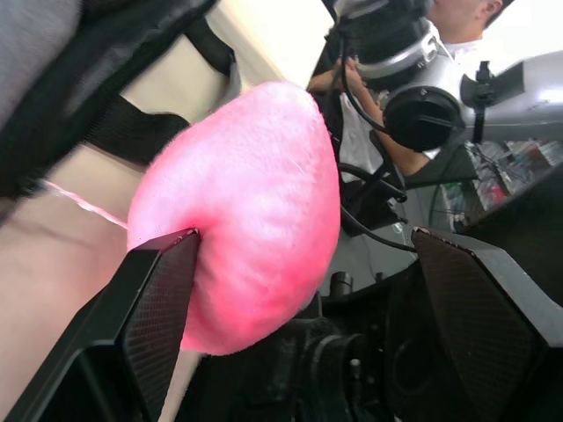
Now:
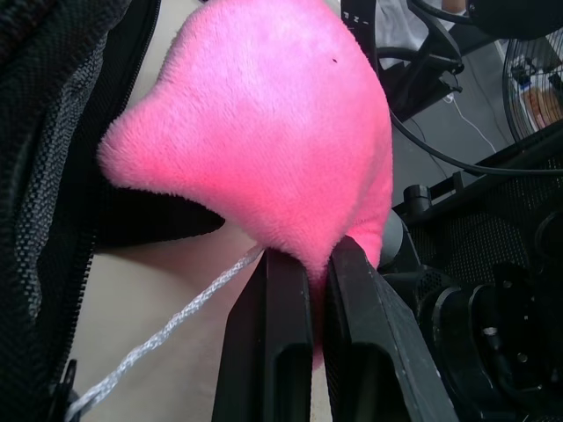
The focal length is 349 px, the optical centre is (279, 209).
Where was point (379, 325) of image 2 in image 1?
on the gripper
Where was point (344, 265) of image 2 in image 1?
on the gripper
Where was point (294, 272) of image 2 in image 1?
on the gripper
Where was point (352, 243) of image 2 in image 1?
on the gripper
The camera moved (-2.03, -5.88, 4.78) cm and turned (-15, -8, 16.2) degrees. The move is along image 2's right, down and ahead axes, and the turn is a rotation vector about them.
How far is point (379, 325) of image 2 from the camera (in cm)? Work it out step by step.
In image 1: it moves with the camera, so can't triangulate
Estimated depth ≈ 6.1 cm
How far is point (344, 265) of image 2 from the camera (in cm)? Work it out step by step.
In image 1: it moves with the camera, so can't triangulate
Estimated depth ≈ 7.1 cm
